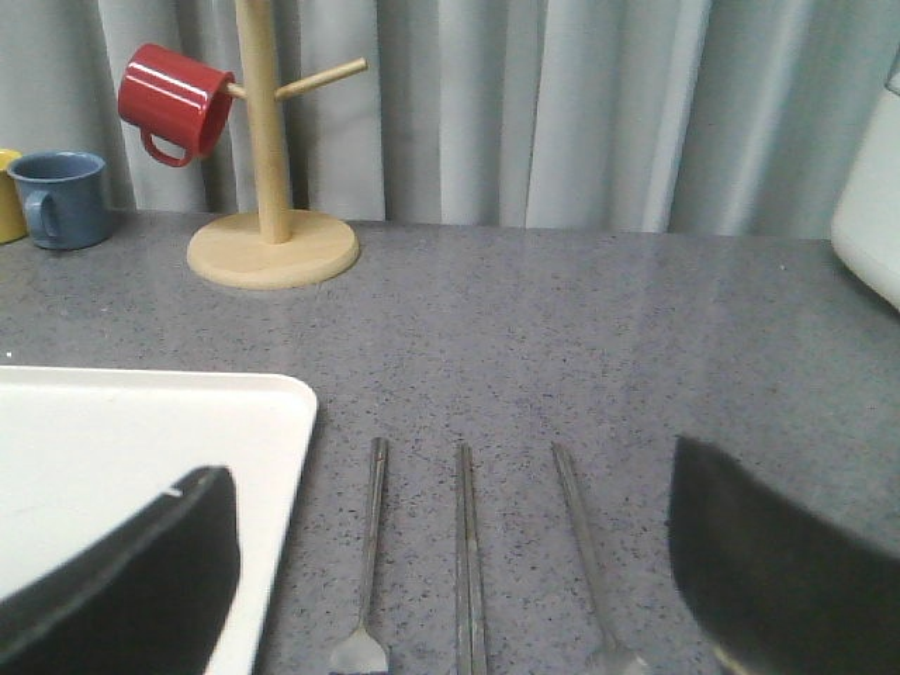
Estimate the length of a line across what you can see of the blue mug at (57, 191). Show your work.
True size ~ 9.0 cm
Endpoints: (54, 151), (63, 249)
Size in pixels = sqrt((63 - 54)**2 + (249 - 151)**2) = 98 px
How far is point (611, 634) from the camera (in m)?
0.309
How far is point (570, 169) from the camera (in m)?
0.675
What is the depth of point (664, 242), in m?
0.681
